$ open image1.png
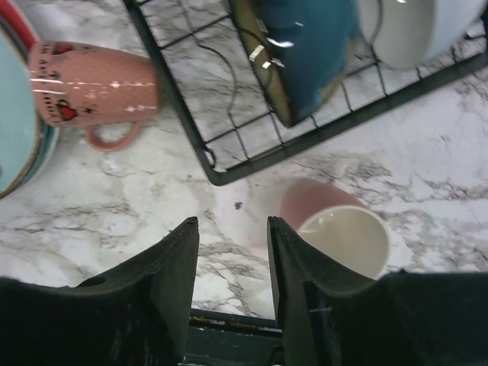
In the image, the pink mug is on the left.
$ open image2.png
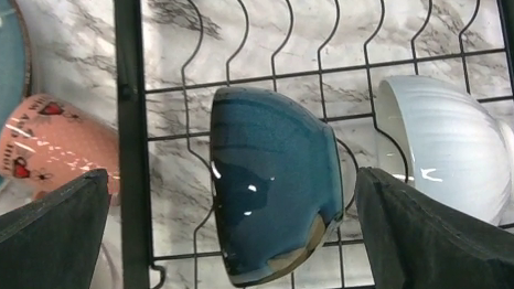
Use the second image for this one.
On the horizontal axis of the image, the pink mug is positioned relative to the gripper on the left.
